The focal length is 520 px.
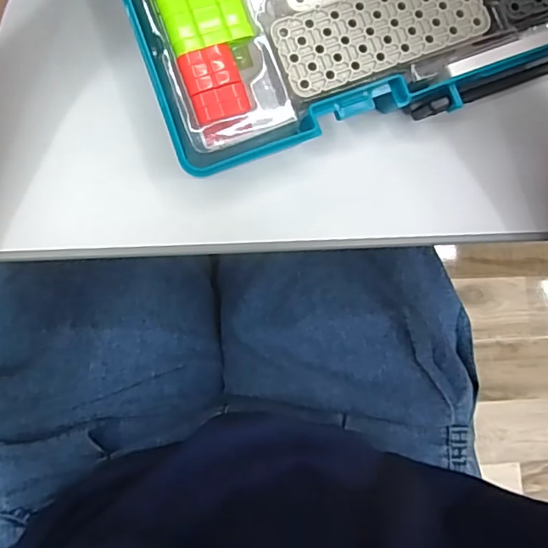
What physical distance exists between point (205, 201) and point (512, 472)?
34.67 inches

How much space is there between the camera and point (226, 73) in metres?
0.222

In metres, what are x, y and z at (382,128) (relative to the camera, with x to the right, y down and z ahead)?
(0.057, -0.078, 0.271)

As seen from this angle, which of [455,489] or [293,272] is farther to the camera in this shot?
[293,272]

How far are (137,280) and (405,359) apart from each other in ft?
0.682

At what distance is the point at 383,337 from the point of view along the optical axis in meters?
0.407

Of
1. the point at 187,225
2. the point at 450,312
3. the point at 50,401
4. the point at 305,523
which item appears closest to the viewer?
the point at 187,225

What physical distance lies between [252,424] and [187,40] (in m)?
0.241

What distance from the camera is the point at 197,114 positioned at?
22.1 centimetres

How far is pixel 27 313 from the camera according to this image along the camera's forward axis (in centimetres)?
38.1

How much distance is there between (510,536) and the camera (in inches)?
10.22

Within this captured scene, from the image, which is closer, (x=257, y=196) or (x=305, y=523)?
(x=257, y=196)

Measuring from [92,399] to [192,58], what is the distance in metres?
0.260

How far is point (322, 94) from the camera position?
227mm

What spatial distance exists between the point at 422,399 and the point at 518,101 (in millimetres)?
223

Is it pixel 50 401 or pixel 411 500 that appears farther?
pixel 50 401

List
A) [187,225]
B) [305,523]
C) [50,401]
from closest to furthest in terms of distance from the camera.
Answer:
1. [187,225]
2. [305,523]
3. [50,401]

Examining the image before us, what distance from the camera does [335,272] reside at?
1.334 feet

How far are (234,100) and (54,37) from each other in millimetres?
106

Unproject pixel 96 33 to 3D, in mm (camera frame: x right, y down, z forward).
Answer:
(-91, -123, 246)

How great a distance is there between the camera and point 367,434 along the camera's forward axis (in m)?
0.408

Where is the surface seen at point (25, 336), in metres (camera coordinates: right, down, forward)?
(-0.179, 0.042, 0.383)

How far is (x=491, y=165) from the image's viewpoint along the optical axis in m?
0.282
